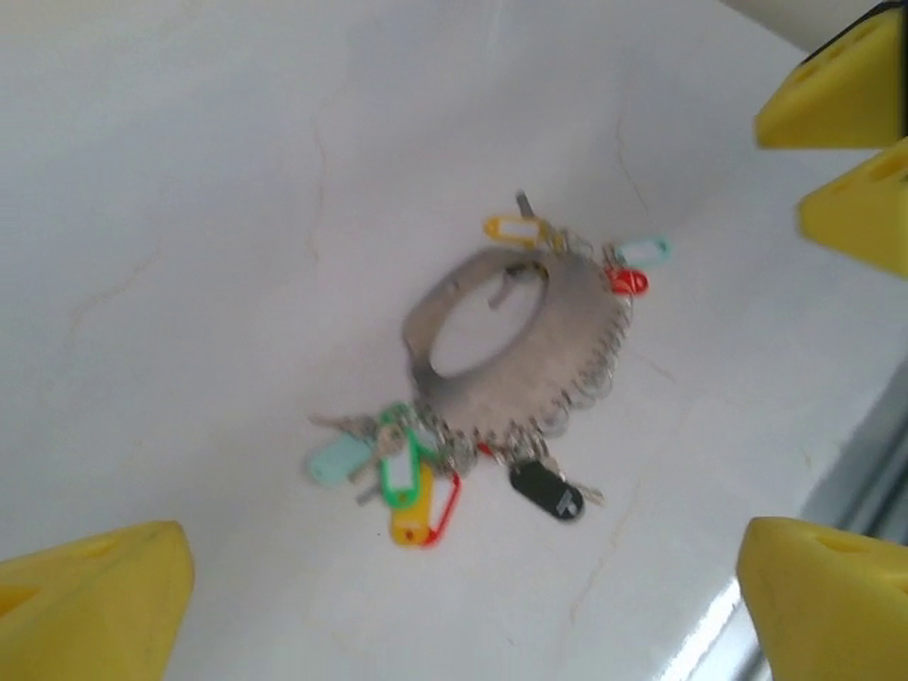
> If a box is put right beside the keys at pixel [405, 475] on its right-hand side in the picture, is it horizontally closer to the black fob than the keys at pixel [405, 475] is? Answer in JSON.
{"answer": "yes"}
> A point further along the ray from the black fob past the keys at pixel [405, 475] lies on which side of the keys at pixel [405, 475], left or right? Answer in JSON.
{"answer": "left"}
